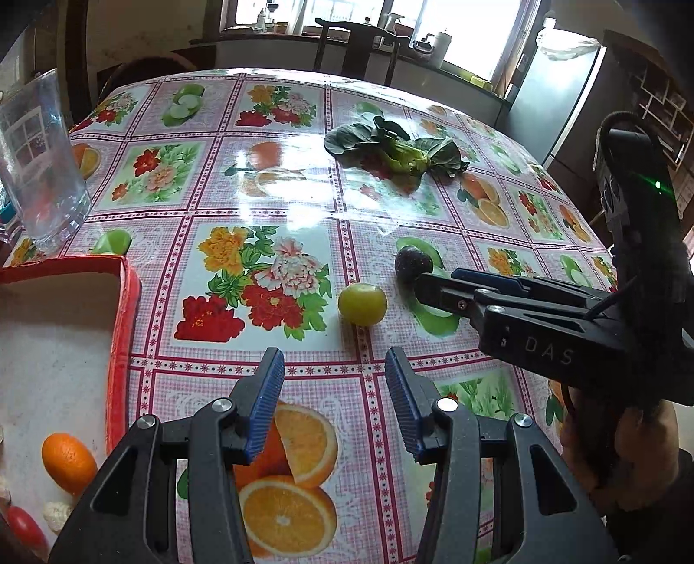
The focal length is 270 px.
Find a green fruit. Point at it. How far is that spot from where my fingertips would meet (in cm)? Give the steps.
Where the fingertips would meet: at (333, 354), depth ~ 13.1 cm
Green fruit: at (362, 304), depth ~ 14.6 cm
Forward = object depth - fingertip depth = 14.6 - 13.1 = 1.5 cm
Right of the fingertips ~ 1.6 cm
Down from the fingertips ~ -2.4 cm
Total distance = sqrt(forward**2 + right**2 + down**2) = sqrt(1.5**2 + 1.6**2 + (-2.4)**2) = 3.3 cm
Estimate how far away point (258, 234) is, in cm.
18.5
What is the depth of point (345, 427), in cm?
12.3
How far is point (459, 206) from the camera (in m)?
0.26
